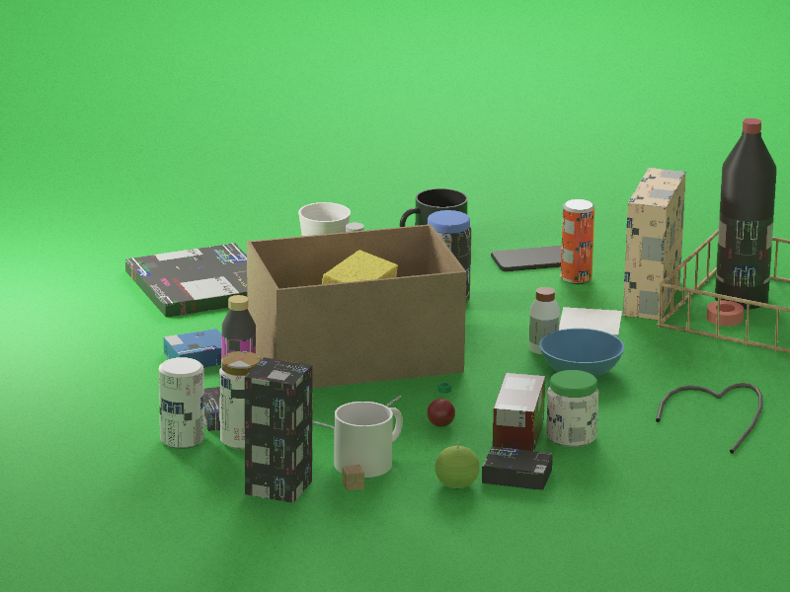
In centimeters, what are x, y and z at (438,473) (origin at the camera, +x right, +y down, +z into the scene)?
(6.3, 25.5, 462.7)

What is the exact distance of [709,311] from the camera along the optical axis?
17.058 feet

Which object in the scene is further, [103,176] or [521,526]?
[103,176]

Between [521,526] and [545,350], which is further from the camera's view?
[545,350]

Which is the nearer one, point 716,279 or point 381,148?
point 716,279

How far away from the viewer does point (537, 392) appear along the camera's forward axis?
15.665ft

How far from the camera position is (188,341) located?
16.528 feet

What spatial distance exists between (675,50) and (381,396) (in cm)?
173.6

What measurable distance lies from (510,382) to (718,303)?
478mm

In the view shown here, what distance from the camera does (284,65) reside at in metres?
6.323

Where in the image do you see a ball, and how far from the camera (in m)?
[440, 412], 4.808 m

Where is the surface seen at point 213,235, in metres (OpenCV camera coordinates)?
(-0.310, -0.104, 5.515)

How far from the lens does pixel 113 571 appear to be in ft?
14.444

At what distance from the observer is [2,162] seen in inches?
229.15

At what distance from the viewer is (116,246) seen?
17.931 feet

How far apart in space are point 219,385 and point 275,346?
0.670 feet

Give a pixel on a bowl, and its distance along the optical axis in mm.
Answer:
(582, 350), 5058 mm

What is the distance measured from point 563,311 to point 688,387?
1.125 ft

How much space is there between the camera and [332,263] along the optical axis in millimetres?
5098
